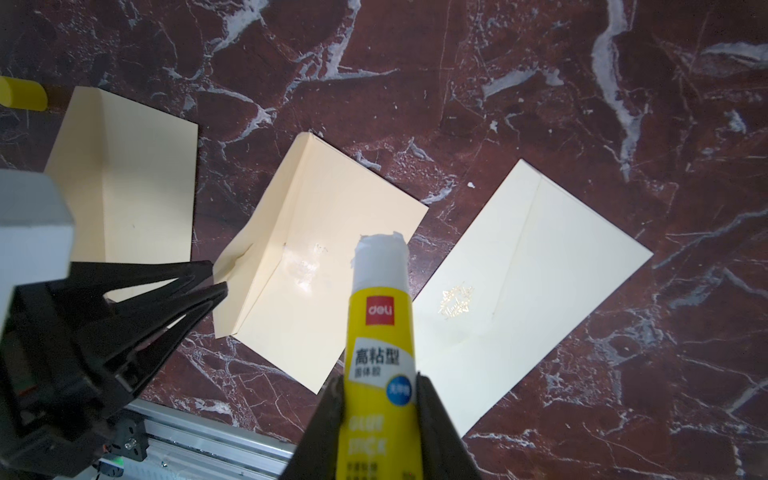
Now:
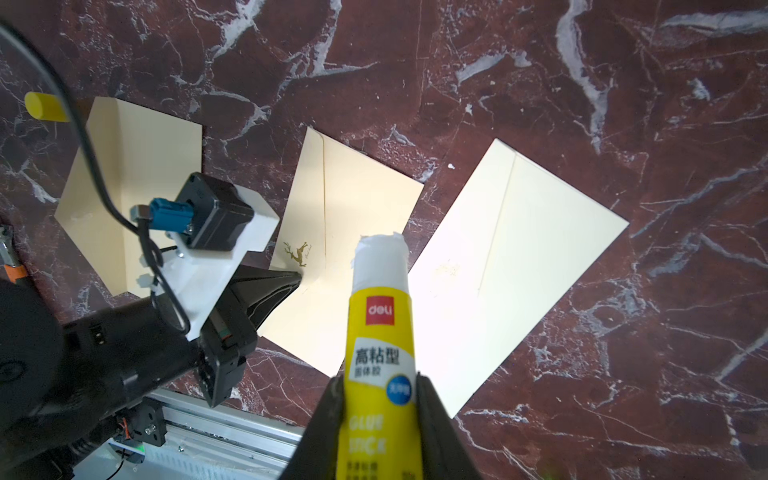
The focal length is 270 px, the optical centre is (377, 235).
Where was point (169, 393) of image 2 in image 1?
[153, 405]
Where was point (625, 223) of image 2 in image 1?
[649, 254]
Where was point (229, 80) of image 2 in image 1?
[231, 77]
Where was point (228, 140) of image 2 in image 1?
[227, 143]
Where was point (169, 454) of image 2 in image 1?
[150, 469]
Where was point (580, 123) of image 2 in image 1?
[610, 149]
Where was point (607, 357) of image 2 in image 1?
[619, 386]
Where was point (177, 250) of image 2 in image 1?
moved
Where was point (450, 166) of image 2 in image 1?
[470, 184]
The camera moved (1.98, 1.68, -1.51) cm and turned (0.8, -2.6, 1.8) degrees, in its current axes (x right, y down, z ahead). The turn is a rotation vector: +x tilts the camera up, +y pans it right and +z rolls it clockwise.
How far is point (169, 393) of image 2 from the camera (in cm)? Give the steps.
Match in image 1: (153, 405)
Lens distortion: small, but non-square pixels can throw off triangulation
Depth ~ 38.5 cm
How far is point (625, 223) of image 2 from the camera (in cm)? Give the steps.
Match in image 1: (649, 254)
Lens distortion: small
Without the rotation = (649, 254) rotated by (-0.8, 2.6, -1.8) degrees = (676, 250)
Parallax in x = 676 - 625 = 51 px
Pixels from centre = 676 - 377 = 299 px
Depth = (focal length * move right - pixels from centre * move ahead) / parallax = (270 * 1.98 - 299 * (-1.51)) / 51 = (534.6 - (-451.49)) / 51 = 986.09 / 51 = 19.3 cm
